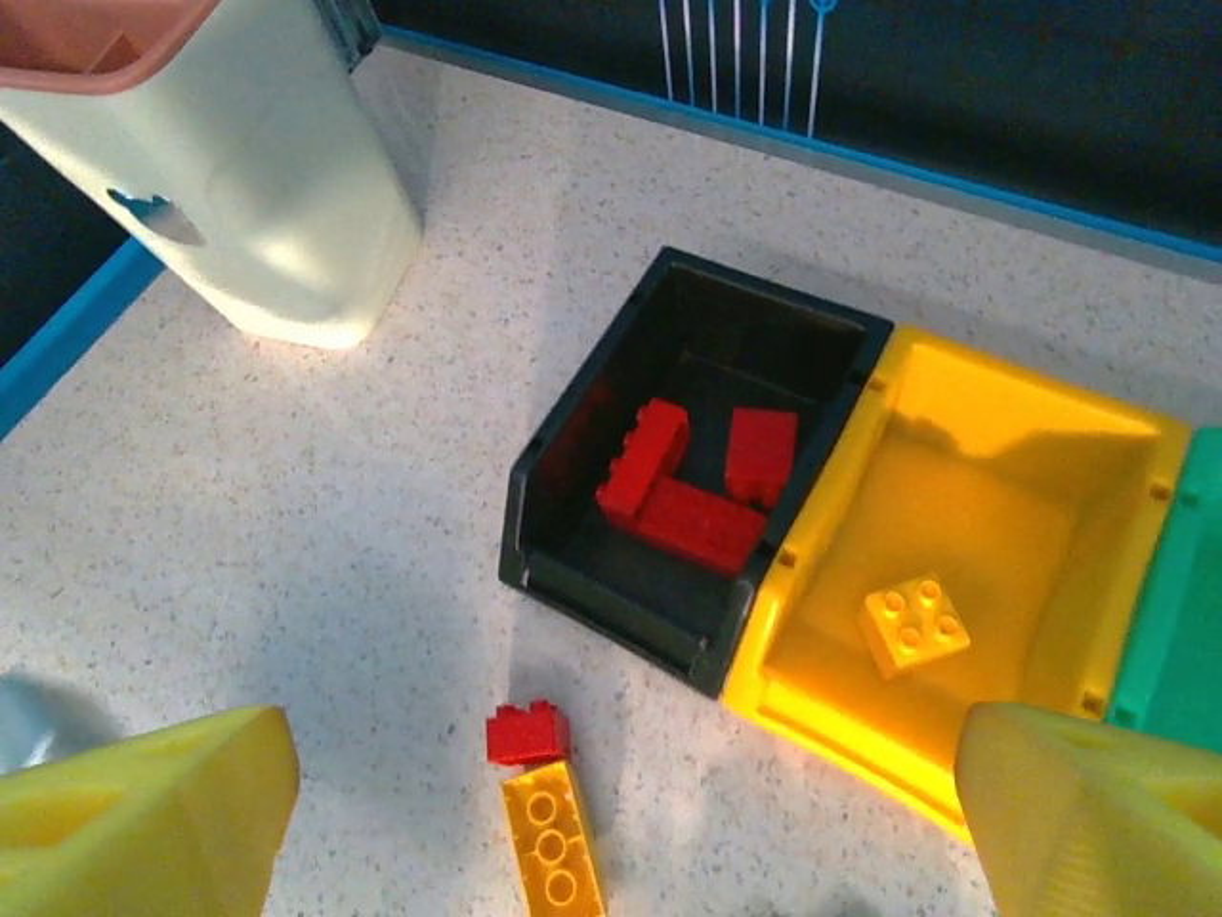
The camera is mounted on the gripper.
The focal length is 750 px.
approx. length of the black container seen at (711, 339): 18 cm.
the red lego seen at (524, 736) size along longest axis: 4 cm.
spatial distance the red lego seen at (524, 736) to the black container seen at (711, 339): 22 cm.
